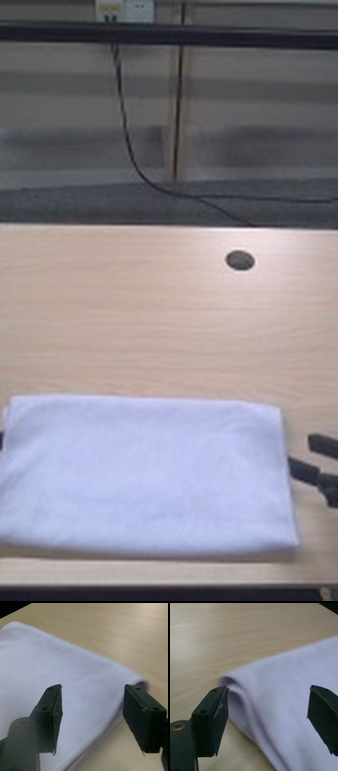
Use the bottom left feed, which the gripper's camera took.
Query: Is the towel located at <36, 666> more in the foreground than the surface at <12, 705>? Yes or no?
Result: no
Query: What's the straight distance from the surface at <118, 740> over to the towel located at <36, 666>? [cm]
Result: 20.4 centimeters
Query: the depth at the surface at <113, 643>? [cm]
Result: 29.9 centimeters
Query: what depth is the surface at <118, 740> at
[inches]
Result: 6.7 inches
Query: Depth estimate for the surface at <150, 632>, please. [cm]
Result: 29.8 centimeters
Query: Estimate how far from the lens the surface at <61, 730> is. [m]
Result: 0.192 meters
